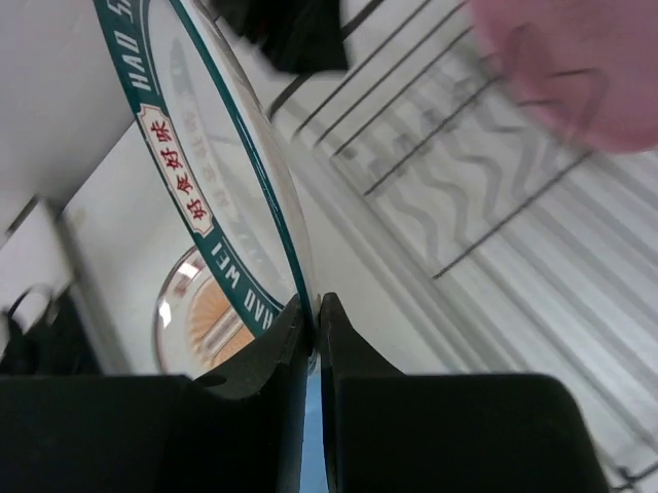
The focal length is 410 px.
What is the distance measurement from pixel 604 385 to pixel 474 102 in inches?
10.70

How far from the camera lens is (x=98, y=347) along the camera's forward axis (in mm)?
553

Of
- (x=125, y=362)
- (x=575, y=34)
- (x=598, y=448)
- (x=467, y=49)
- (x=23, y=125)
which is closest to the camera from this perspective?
(x=598, y=448)

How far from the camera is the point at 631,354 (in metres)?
0.298

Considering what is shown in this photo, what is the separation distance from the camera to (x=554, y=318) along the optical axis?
0.325 m

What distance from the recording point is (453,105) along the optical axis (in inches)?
15.92

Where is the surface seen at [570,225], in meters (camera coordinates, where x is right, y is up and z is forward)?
(0.199, 0.020, 0.335)

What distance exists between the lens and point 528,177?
35.8cm

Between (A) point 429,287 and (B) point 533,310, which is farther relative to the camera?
(A) point 429,287

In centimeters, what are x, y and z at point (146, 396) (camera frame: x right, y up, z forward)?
(-1.5, -1.2, 3.3)

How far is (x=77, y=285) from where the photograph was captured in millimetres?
605

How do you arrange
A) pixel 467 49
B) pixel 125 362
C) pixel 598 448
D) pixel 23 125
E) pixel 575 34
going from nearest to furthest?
1. pixel 598 448
2. pixel 575 34
3. pixel 467 49
4. pixel 125 362
5. pixel 23 125

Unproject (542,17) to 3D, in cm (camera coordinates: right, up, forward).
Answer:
(19.9, 21.8, 37.8)

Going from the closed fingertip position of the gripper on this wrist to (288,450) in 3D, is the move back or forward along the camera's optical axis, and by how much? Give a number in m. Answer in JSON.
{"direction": "back", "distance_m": 0.082}

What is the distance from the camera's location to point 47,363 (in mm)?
537

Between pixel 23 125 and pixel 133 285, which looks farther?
pixel 23 125

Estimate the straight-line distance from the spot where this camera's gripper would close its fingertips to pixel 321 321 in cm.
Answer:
3.5

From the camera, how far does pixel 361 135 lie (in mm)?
444

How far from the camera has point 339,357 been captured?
8.6cm

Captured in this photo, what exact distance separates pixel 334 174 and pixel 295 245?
34.1 centimetres

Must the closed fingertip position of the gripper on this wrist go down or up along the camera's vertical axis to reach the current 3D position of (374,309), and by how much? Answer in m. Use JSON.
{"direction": "down", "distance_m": 0.039}

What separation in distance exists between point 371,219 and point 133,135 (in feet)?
1.422

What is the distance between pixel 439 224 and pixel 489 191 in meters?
0.054

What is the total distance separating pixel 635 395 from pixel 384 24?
436mm

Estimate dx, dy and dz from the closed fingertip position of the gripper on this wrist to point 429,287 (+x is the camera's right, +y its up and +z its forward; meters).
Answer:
(0.096, -0.015, 0.226)

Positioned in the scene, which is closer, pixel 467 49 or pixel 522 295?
pixel 522 295

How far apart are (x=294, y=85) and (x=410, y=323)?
322 mm
